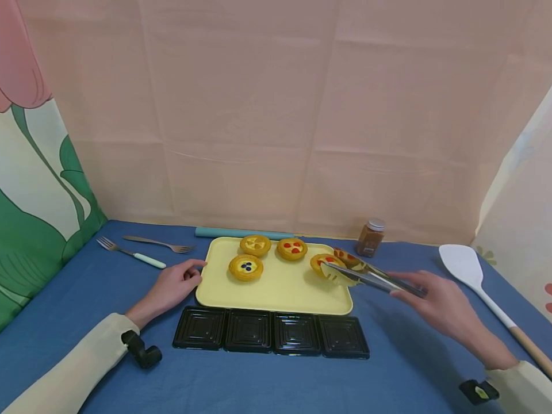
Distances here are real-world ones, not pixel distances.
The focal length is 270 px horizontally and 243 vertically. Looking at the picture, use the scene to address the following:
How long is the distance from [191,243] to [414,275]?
488mm

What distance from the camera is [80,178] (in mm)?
588

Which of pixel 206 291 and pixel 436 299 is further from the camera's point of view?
pixel 206 291

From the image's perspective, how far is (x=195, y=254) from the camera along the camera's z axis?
62.6 cm

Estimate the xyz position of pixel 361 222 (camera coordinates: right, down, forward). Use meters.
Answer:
(0.230, 0.046, 0.752)

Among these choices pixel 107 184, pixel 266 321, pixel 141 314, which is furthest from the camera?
pixel 107 184

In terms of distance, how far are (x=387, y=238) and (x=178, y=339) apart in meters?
0.616

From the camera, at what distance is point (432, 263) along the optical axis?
0.739 metres

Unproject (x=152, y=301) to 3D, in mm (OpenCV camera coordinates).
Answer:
(-205, 174, 442)

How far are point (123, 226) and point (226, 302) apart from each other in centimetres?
38.6

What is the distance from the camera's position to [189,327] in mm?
462

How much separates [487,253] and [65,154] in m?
1.059

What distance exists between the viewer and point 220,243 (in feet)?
2.164

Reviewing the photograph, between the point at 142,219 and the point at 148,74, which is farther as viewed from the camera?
the point at 142,219

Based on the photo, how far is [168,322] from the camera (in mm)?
468

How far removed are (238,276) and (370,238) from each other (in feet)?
1.102

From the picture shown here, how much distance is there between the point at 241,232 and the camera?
2.416 ft

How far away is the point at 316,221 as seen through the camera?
74.5 centimetres

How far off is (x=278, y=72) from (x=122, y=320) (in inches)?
21.27

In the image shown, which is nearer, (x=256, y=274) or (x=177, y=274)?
(x=177, y=274)

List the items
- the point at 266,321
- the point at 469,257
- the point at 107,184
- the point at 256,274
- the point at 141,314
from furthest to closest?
the point at 469,257
the point at 107,184
the point at 256,274
the point at 266,321
the point at 141,314

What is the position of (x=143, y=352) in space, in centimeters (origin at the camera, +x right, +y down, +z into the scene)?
(-19.5, 23.7, 39.1)

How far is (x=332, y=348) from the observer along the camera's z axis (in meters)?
0.470
